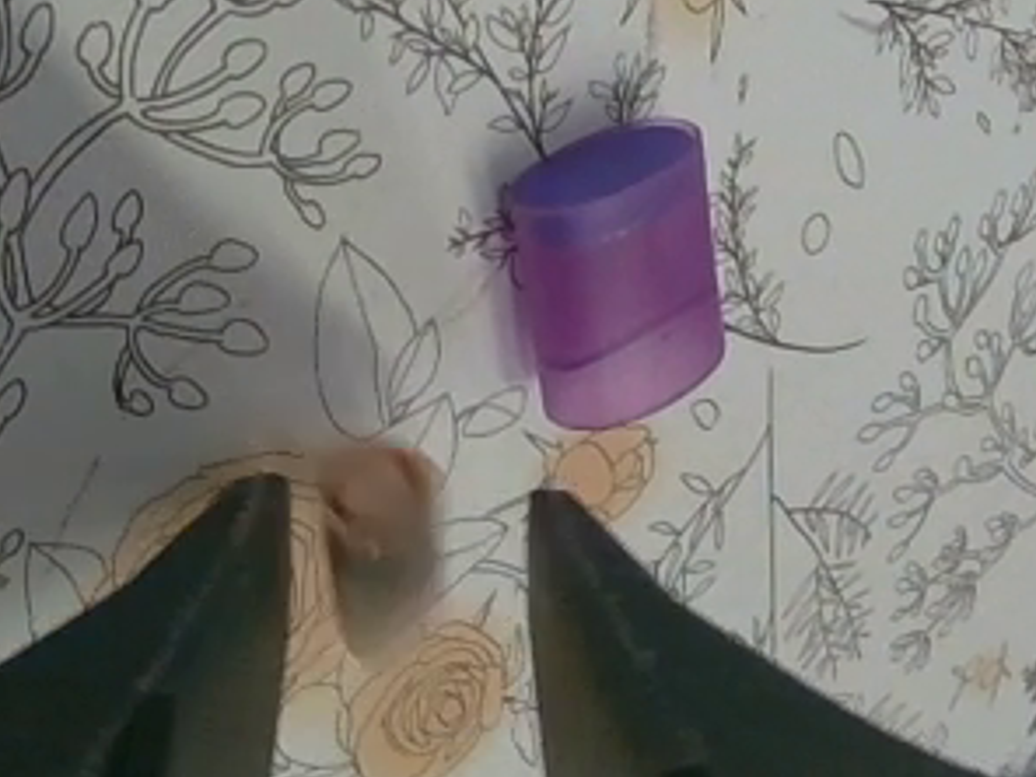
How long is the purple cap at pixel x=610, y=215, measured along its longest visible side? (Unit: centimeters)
3.4
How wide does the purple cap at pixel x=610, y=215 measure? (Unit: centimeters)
2.4
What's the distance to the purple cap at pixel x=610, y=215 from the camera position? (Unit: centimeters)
15.4
